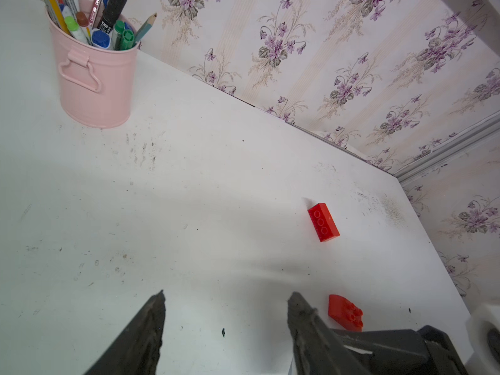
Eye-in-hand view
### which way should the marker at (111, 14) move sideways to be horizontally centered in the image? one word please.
right

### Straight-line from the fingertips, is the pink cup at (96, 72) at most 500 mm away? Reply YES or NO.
YES

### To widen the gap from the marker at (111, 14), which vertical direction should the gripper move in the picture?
down

